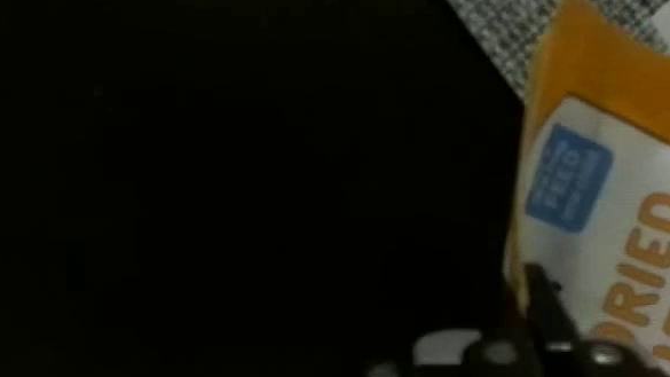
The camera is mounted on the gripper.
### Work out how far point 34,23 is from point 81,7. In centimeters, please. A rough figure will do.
1

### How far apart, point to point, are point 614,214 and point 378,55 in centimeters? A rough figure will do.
6

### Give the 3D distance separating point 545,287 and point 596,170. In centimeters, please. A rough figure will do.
3

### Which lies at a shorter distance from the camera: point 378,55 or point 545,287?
point 545,287

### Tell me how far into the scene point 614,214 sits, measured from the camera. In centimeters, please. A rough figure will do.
17

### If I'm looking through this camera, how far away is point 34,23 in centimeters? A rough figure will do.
17

